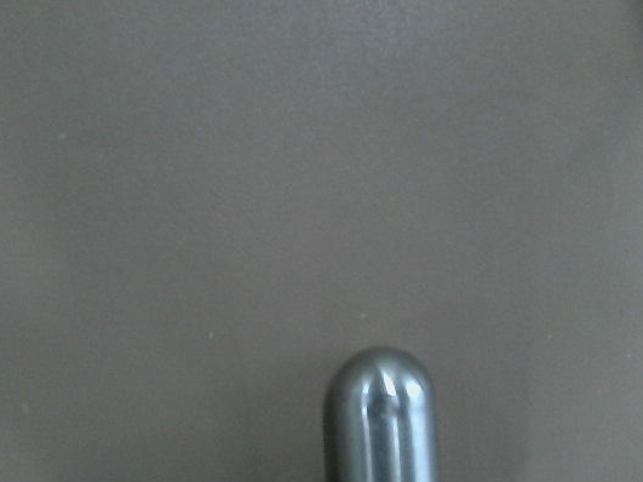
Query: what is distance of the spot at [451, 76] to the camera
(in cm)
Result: I'd say 14.5 centimetres.
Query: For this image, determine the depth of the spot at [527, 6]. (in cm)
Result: Estimated at 14.5 centimetres.
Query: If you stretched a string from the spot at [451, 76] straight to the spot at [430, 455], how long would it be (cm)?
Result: It's about 9.7 centimetres.
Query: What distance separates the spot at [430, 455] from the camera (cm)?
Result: I'd estimate 14.0 centimetres.
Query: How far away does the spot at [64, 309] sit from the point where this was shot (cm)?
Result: That's 14.3 centimetres.
